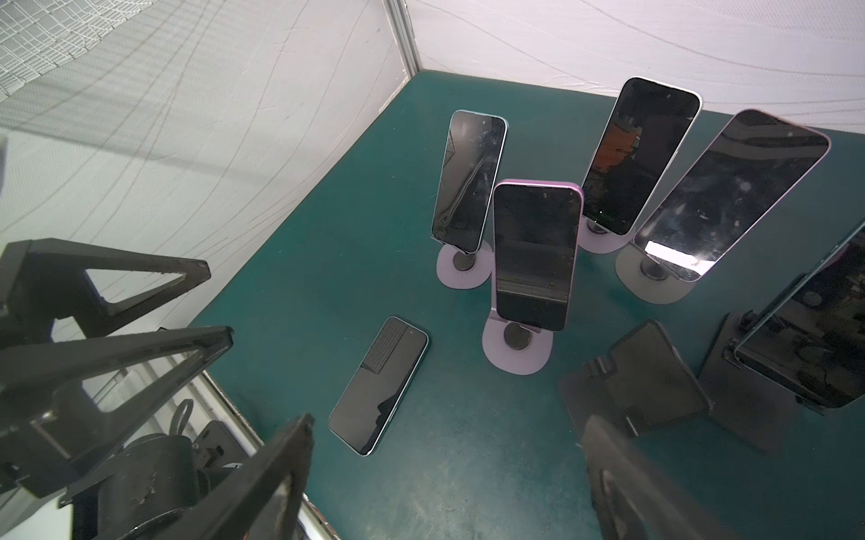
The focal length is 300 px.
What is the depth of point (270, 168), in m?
0.568
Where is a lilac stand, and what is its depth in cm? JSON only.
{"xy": [454, 278], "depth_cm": 43.4}
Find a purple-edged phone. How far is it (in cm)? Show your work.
Position in the image: (536, 209)
Edges: (495, 252), (575, 257)
Span in the image = sqrt((575 - 495)^2 + (257 - 252)^2) = 80 px
Physical span: about 6.8 cm
Distance from the camera = focal length * physical span / span in the image = 300 * 6.8 / 80 = 25.5 cm
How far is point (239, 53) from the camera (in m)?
0.473
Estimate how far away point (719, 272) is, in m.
0.356
